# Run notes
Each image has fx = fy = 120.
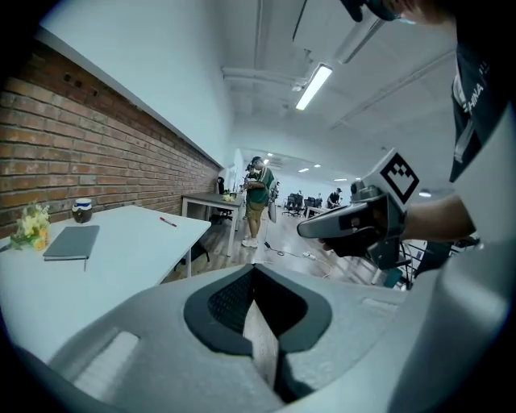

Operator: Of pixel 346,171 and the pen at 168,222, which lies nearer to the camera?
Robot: The pen at 168,222.
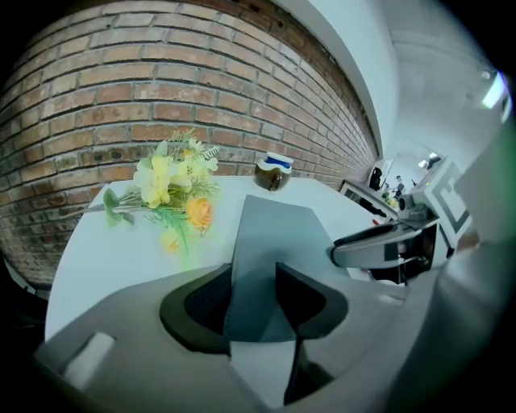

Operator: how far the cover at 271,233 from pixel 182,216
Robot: 0.10 metres.
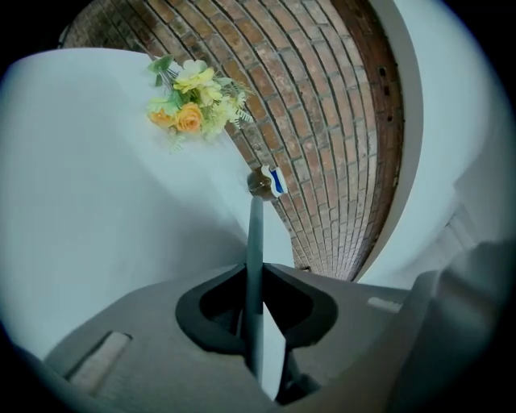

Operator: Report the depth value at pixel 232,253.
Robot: 0.18 metres.
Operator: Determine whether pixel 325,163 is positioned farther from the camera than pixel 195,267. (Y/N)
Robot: Y.
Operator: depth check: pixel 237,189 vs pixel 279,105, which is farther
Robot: Pixel 279,105.
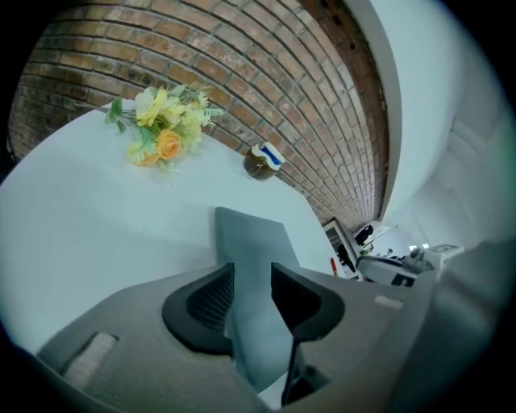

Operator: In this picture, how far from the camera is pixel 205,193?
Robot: 0.18 metres.
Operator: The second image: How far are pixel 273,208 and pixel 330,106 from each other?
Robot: 0.79 metres.
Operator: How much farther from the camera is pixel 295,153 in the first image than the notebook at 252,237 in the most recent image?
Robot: 3.10 metres.
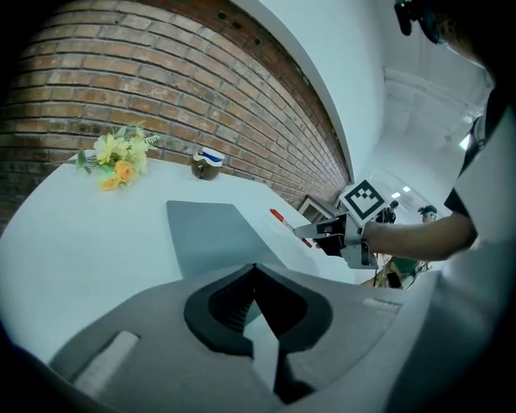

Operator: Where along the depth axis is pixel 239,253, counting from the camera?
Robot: 0.18 metres.
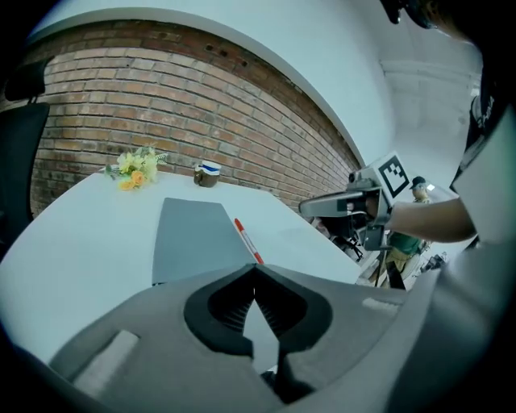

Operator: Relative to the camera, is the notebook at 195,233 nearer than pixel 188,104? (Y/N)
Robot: Y.
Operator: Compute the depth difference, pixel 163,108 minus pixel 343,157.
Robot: -0.75 metres.
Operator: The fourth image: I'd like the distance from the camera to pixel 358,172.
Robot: 0.74 metres.
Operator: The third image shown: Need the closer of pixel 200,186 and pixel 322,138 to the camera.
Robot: Pixel 200,186.
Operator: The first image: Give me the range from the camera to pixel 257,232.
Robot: 2.20 metres.
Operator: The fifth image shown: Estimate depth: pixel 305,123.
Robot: 0.73 metres.
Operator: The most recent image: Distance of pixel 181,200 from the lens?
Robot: 0.28 metres.
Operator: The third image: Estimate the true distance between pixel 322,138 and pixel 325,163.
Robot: 0.11 metres.
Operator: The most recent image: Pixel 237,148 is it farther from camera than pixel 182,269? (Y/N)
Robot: Y.
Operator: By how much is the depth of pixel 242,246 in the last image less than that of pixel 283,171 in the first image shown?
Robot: 4.29 metres.
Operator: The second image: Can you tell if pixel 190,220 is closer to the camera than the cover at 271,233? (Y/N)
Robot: Y.
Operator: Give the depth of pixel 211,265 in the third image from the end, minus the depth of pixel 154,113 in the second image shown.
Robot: -0.11 metres.
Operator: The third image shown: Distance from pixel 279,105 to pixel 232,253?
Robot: 0.46 metres.
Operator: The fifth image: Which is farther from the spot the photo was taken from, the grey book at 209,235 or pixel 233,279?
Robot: The grey book at 209,235.
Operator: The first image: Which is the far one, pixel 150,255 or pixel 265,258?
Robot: Pixel 265,258.
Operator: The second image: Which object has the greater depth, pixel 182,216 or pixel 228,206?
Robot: Pixel 228,206.
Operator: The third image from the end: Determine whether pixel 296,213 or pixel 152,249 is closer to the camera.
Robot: Pixel 152,249.
